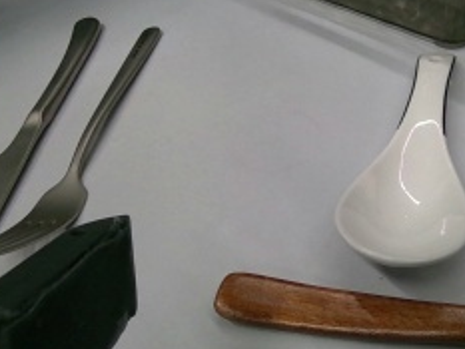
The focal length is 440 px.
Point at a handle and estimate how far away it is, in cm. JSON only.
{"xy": [258, 300], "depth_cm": 13.7}
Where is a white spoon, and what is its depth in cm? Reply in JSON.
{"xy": [404, 208], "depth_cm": 14.5}
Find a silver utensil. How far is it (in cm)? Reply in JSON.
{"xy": [60, 204], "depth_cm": 18.5}
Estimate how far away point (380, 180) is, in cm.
15.5
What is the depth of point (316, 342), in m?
0.13
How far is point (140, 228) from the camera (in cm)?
17.1
